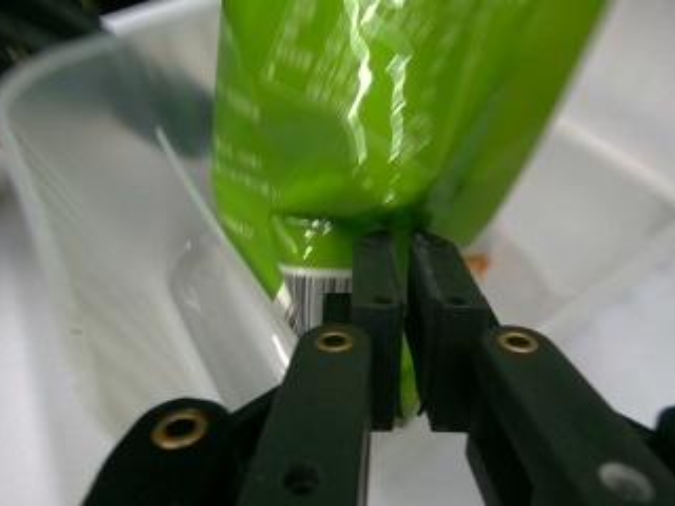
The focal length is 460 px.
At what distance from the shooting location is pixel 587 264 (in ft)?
0.614

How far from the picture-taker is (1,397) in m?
0.192

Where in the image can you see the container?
(81, 211)

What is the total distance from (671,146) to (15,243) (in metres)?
0.334

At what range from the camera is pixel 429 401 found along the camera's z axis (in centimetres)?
8.1

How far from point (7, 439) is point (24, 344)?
41 millimetres

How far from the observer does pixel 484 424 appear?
72 mm

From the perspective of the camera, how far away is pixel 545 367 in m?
0.063

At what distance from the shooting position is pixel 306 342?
0.233 ft

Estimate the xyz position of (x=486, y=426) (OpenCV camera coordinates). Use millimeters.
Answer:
(24, 28, 72)

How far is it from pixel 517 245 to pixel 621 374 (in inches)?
2.61

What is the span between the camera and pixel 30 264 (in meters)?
0.232

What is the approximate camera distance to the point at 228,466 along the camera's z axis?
57 millimetres

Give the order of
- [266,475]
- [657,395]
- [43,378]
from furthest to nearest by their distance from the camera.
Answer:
1. [43,378]
2. [657,395]
3. [266,475]

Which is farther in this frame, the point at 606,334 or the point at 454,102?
the point at 606,334

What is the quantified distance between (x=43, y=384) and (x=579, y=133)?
0.914 ft

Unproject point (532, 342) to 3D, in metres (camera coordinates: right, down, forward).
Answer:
(0.030, 0.014, 0.070)

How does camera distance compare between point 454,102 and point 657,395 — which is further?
point 657,395
